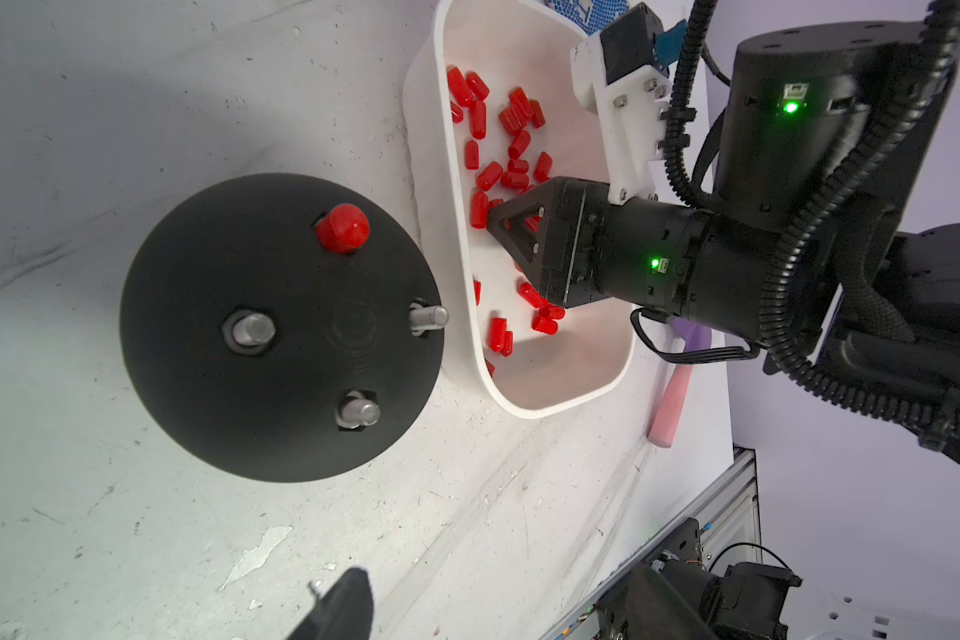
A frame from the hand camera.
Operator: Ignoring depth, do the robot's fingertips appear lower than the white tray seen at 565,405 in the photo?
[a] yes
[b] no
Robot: [a]
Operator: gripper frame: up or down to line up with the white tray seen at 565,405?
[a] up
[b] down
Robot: [b]
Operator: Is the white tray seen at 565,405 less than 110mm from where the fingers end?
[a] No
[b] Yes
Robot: [a]
